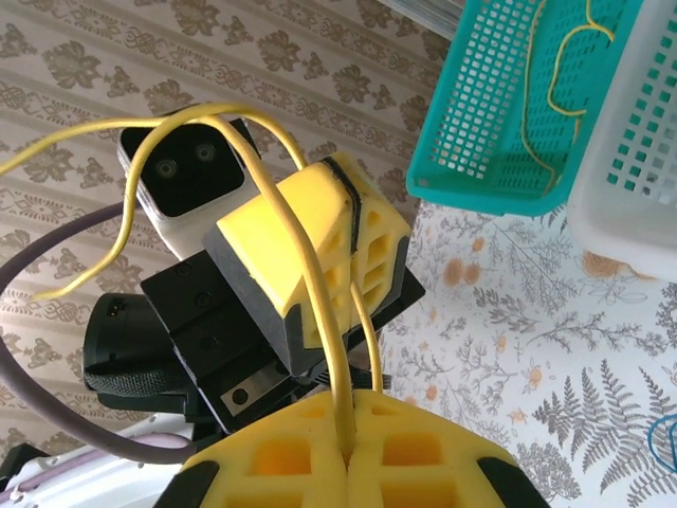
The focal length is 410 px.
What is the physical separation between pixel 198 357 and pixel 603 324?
34.3 centimetres

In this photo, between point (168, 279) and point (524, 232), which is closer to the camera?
point (168, 279)

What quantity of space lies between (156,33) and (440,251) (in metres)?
0.538

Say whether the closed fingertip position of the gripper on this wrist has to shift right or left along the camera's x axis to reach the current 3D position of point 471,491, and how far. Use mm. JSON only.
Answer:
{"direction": "right", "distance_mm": 17}

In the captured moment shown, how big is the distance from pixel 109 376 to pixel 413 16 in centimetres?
76.2

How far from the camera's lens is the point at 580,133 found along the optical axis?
0.967 ft

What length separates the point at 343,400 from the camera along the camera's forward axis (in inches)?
2.94

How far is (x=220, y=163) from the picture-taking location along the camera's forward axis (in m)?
0.181

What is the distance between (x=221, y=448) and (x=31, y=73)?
0.715 metres

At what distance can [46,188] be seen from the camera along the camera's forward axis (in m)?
0.595

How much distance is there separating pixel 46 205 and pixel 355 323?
64.0 centimetres

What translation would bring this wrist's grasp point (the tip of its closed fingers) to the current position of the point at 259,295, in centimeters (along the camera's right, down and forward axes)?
(-2.5, -2.3, 2.8)

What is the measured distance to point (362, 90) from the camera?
2.402ft

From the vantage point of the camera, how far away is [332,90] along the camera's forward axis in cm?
71.5

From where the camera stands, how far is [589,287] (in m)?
0.373

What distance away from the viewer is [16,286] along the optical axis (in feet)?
1.958

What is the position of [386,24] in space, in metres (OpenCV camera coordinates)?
(0.080, -0.408, 0.732)

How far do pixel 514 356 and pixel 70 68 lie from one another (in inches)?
27.61

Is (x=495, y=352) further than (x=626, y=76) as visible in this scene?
Yes

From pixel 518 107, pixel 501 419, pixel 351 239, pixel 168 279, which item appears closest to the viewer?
pixel 351 239

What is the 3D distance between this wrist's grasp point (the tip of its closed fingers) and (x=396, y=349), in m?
0.572

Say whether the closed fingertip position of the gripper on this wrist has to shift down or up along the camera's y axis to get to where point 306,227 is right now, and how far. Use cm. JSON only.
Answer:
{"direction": "up", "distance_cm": 4.2}

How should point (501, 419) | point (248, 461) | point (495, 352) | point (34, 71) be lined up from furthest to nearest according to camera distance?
point (34, 71) → point (495, 352) → point (501, 419) → point (248, 461)

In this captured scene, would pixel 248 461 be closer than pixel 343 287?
Yes

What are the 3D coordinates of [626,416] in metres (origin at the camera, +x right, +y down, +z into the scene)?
(0.221, 0.126, 0.316)

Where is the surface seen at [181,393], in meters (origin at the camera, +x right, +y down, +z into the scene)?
(-0.087, 0.076, 0.223)

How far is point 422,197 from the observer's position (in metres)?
0.487
